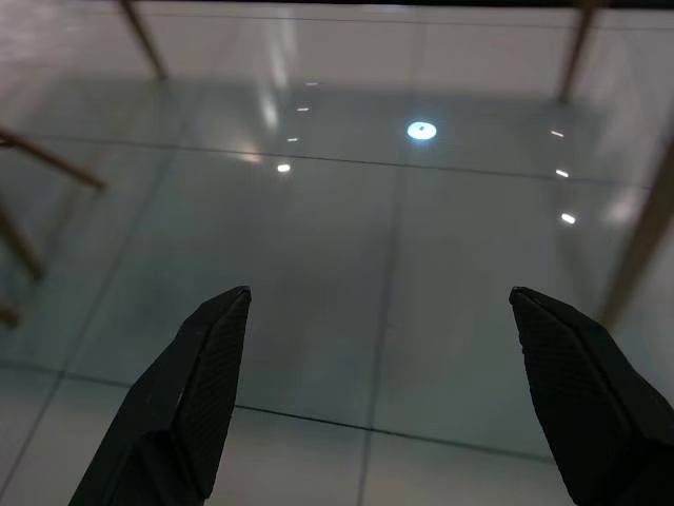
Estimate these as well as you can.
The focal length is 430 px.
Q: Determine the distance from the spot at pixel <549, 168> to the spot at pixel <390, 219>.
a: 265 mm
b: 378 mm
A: b: 378 mm
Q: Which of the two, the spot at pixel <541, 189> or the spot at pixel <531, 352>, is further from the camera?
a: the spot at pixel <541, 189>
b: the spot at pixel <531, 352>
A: a: the spot at pixel <541, 189>
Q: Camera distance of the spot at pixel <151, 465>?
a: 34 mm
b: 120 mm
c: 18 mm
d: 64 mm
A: d: 64 mm
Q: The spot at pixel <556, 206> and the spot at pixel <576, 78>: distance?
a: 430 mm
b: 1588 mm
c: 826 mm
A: a: 430 mm
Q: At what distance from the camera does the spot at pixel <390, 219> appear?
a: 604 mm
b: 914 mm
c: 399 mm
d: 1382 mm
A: b: 914 mm
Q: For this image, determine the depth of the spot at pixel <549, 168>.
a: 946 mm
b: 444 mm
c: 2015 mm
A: a: 946 mm
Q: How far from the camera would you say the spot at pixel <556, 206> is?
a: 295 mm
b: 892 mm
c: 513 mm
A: b: 892 mm
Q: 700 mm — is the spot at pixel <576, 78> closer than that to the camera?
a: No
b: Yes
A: a: No
